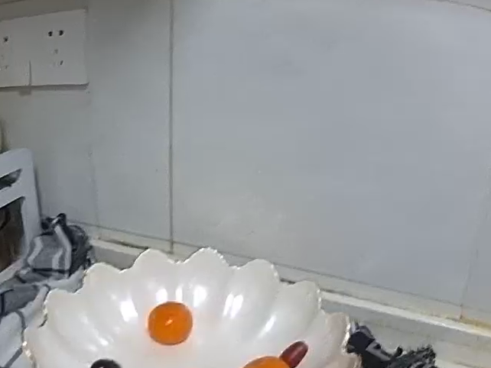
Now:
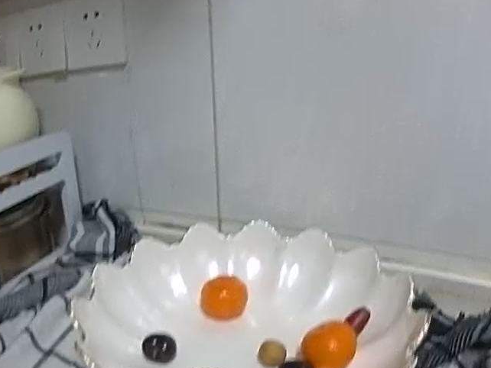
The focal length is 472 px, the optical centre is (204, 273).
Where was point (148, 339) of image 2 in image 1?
[96, 364]
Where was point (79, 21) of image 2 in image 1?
[43, 38]
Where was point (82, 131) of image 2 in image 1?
[43, 146]
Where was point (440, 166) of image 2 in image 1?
[387, 207]
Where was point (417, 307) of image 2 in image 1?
[351, 348]
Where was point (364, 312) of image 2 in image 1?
[301, 346]
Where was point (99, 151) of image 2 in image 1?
[58, 167]
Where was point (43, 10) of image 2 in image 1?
[10, 23]
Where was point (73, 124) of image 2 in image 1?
[35, 140]
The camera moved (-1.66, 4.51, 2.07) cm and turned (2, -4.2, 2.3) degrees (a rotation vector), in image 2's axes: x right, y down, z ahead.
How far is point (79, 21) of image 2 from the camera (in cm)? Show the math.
Same point in image 1: (43, 38)
Lens distortion: too large to triangulate
Estimated depth ≈ 49.3 cm
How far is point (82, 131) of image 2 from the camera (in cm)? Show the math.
Same point in image 1: (43, 146)
Lens distortion: too large to triangulate
Estimated depth ≈ 57.0 cm
